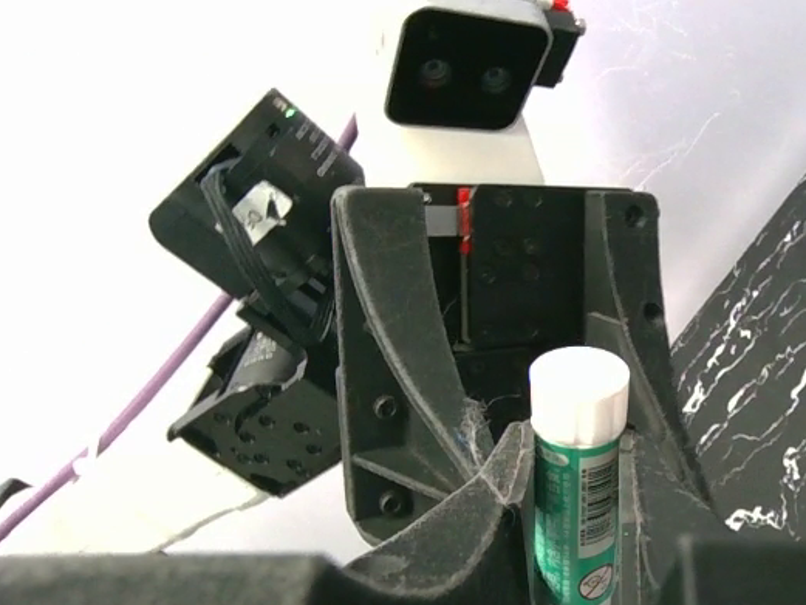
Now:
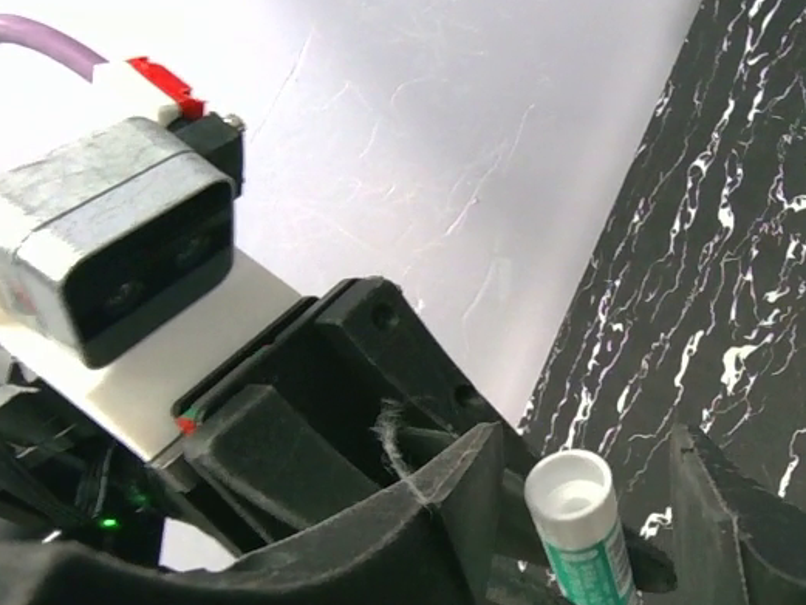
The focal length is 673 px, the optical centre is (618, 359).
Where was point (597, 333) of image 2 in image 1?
[724, 335]
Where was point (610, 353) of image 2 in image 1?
[732, 356]
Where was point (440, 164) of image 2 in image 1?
[621, 147]
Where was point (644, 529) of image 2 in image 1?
[727, 522]
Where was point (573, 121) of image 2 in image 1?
[749, 137]
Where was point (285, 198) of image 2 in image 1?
hidden
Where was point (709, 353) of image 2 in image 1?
out of view
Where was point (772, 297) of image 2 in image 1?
out of view
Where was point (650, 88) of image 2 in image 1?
out of view
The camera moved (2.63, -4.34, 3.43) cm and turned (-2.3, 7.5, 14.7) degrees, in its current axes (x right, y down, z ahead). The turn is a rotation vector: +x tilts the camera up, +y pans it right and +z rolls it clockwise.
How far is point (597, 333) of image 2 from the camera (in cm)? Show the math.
In image 1: (724, 335)
Lens distortion: small
With the camera's turn undone = (724, 335) rotated by (2.3, -7.5, -14.7) degrees = (623, 294)
Shift in y = 294 - 333 = -39 px
Pixels from centre = 294 - 359 = -65 px
Depth = (focal length * move down - pixels from centre * move ahead) / shift = (673 * (-4.34) - (-65) * 3.43) / (-39) = (-2920.82 - (-222.95)) / (-39) = -2697.87 / (-39) = 69.2 cm
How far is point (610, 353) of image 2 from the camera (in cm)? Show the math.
In image 1: (732, 356)
Lens distortion: small
With the camera's turn undone = (732, 356) rotated by (2.3, -7.5, -14.7) degrees = (636, 312)
Shift in y = 312 - 353 = -41 px
Pixels from centre = 312 - 359 = -47 px
Depth = (focal length * move down - pixels from centre * move ahead) / shift = (673 * (-4.34) - (-47) * 3.43) / (-41) = (-2920.82 - (-161.21)) / (-41) = -2759.61 / (-41) = 67.3 cm
